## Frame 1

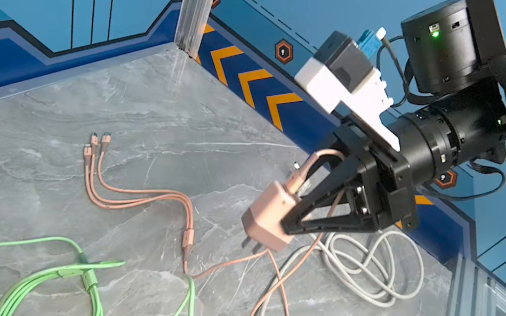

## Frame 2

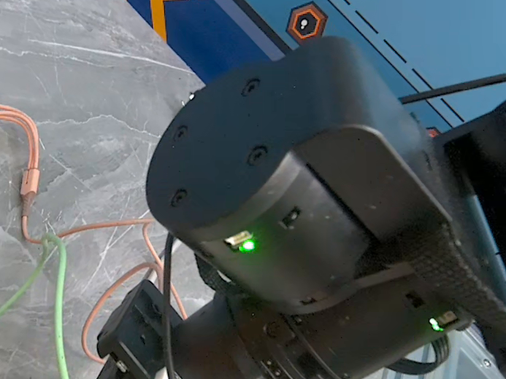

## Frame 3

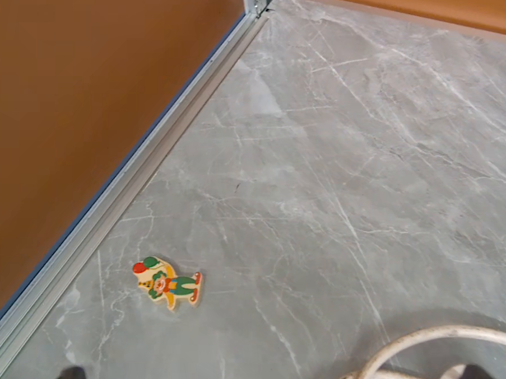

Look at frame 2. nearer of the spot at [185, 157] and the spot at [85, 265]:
the spot at [185, 157]
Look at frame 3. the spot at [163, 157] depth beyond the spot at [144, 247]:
0.049 m
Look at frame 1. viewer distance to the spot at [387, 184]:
0.276 m
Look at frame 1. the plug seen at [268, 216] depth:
0.292 m
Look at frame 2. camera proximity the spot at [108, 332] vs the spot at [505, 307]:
the spot at [505, 307]
